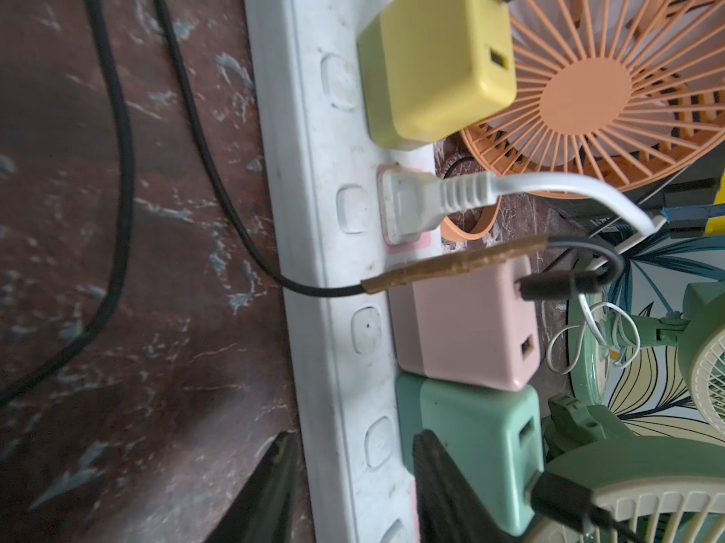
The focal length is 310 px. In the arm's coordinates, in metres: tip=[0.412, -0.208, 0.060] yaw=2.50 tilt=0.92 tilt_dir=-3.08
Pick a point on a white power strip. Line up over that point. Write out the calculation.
White power strip: at (323, 157)
Going straight down, the gripper lands at: (316, 424)
Gap right in the picture ≈ -0.006 m (as if seen from straight overhead; perspective puts the point's pixel right of the landing spot)
Gap up in the picture ≈ 0.087 m
Picture right, in the arm's axes = (cos(yaw), sin(yaw)) = (cos(2.50), sin(2.50)) = (-0.801, 0.598)
Picture up, in the arm's axes = (-sin(yaw), cos(yaw)) = (-0.598, -0.801)
Move = gap right * picture right + gap up * picture up = -0.006 * (-0.801, 0.598) + 0.087 * (-0.598, -0.801) = (-0.047, -0.073) m
Target = tip + move = (0.412, -0.208) + (-0.047, -0.073) = (0.365, -0.281) m
Distance to move = sqrt((-0.047)^2 + (-0.073)^2) = 0.087 m
Already lined up (within 0.02 m)? 0.087 >= 0.02, so no
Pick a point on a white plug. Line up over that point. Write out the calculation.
White plug: at (420, 197)
Going straight down, the gripper lands at: (316, 424)
Gap right in the picture ≈ 0.022 m
Gap up in the picture ≈ 0.075 m
Picture right, in the arm's axes = (cos(yaw), sin(yaw)) = (cos(2.50), sin(2.50)) = (-0.801, 0.598)
Picture up, in the arm's axes = (-sin(yaw), cos(yaw)) = (-0.598, -0.801)
Move = gap right * picture right + gap up * picture up = 0.022 * (-0.801, 0.598) + 0.075 * (-0.598, -0.801) = (-0.062, -0.047) m
Target = tip + move = (0.412, -0.208) + (-0.062, -0.047) = (0.350, -0.255) m
Distance to move = sqrt((-0.062)^2 + (-0.047)^2) = 0.078 m
Already lined up (within 0.02 m)? 0.078 >= 0.02, so no
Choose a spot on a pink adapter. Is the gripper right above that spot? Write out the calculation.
Pink adapter: at (462, 319)
Going straight down, the gripper lands at: (316, 424)
Gap right in the picture ≈ 0.026 m
Gap up in the picture ≈ 0.036 m
Picture right, in the arm's axes = (cos(yaw), sin(yaw)) = (cos(2.50), sin(2.50)) = (-0.801, 0.598)
Picture up, in the arm's axes = (-sin(yaw), cos(yaw)) = (-0.598, -0.801)
Move = gap right * picture right + gap up * picture up = 0.026 * (-0.801, 0.598) + 0.036 * (-0.598, -0.801) = (-0.042, -0.013) m
Target = tip + move = (0.412, -0.208) + (-0.042, -0.013) = (0.370, -0.221) m
Distance to move = sqrt((-0.042)^2 + (-0.013)^2) = 0.044 m
Lined up (within 0.02 m)? 0.044 >= 0.02, so no
